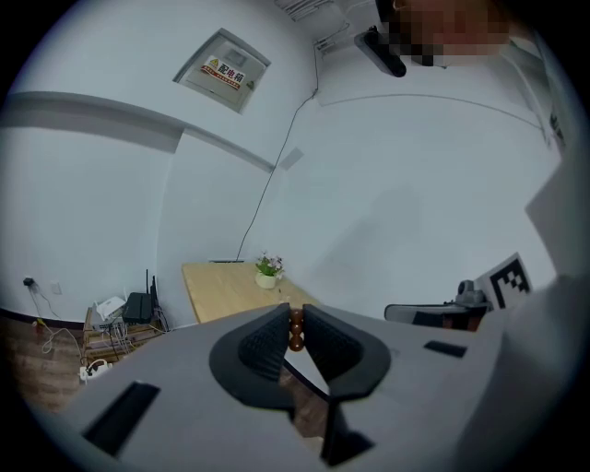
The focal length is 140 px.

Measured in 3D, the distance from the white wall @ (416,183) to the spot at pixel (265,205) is 103 cm.
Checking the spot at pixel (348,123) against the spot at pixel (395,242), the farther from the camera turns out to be the spot at pixel (348,123).
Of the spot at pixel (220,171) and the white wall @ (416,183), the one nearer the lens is the white wall @ (416,183).
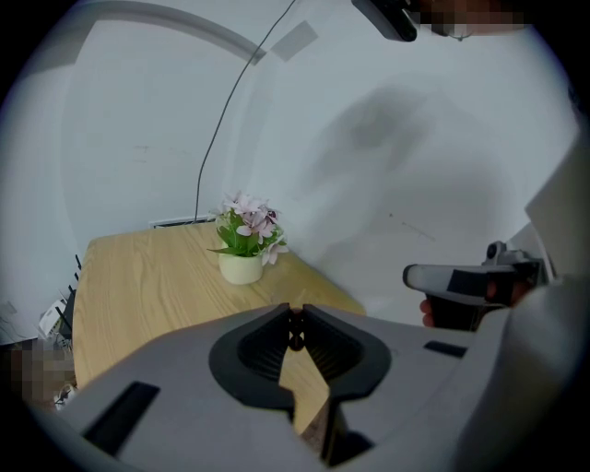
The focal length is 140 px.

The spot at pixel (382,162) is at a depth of 31 cm.
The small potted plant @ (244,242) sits 29 cm from the camera.
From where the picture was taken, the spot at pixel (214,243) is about 42 cm away.
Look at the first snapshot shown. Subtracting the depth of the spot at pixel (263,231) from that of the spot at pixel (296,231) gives -19 cm.
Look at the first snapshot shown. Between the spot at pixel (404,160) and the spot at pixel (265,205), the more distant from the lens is the spot at pixel (265,205).
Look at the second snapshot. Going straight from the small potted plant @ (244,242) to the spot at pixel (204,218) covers 50 cm.
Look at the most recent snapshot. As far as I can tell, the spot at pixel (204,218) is 63 cm from the camera.
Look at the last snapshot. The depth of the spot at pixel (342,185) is 39 cm.
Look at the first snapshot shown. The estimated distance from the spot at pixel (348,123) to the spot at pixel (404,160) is 49 cm.
